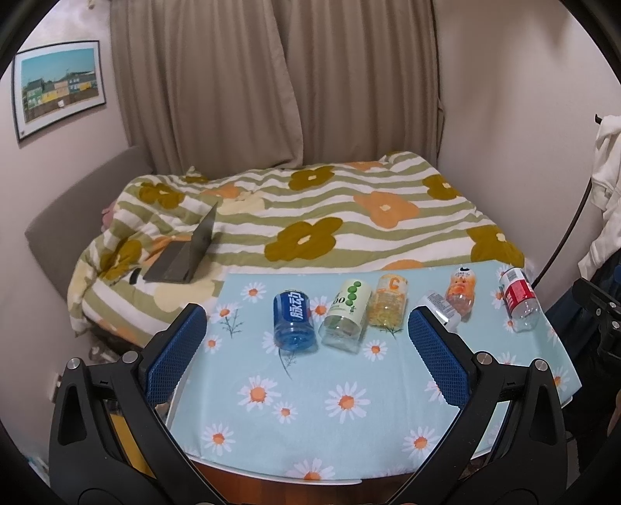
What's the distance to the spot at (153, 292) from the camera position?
The spot at (153, 292) sits about 72.6 centimeters away.
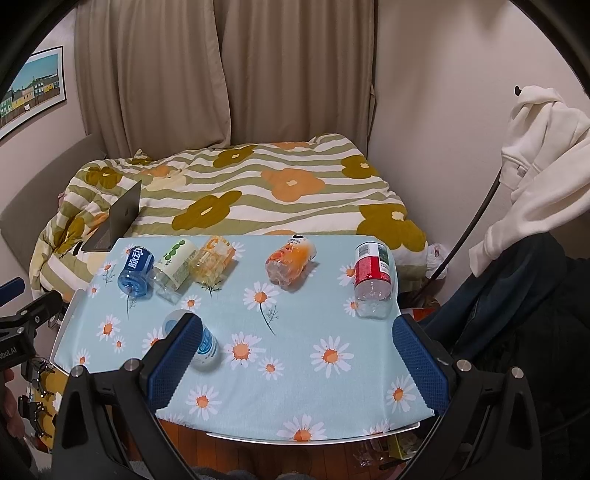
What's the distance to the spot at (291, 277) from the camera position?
The spot at (291, 277) sits about 37.6 centimeters away.
